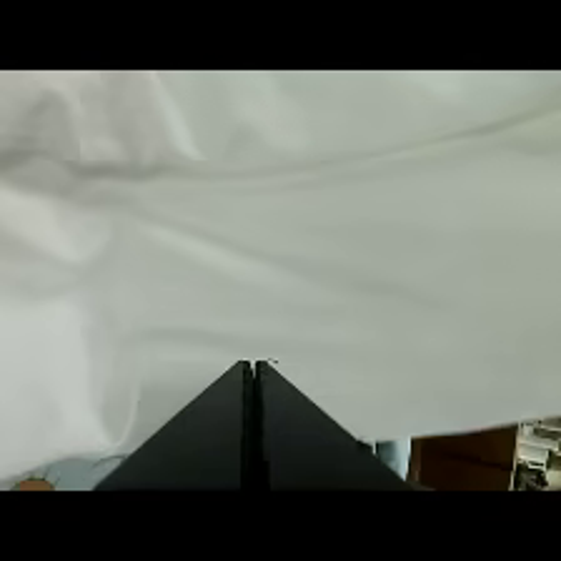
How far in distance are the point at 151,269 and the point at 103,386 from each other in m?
0.063

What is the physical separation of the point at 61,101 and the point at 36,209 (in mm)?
44

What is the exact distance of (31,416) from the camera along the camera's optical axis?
0.800ft

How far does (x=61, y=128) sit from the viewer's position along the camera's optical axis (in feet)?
0.787

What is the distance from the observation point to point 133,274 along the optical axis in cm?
29.2

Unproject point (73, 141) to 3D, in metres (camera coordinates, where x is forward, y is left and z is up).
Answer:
(0.247, 0.077, 0.061)

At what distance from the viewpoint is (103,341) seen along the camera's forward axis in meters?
0.279

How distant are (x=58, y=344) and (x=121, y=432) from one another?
0.066m

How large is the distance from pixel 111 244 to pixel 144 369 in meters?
0.071

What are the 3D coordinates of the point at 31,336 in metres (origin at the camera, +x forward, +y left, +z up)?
(0.240, 0.092, -0.019)

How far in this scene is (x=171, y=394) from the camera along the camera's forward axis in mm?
332

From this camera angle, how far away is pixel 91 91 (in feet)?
0.825

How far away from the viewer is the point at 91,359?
0.272 m

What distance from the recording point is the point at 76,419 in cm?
26.7

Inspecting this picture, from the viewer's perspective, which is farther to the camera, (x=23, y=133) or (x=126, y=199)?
(x=126, y=199)

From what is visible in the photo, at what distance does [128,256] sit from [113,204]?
2.7 centimetres

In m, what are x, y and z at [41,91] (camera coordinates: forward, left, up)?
(0.228, 0.083, 0.075)

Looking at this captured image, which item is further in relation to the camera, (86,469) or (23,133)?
(86,469)

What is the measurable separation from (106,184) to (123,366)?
89 mm

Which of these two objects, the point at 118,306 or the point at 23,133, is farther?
the point at 118,306

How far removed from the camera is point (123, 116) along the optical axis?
271mm
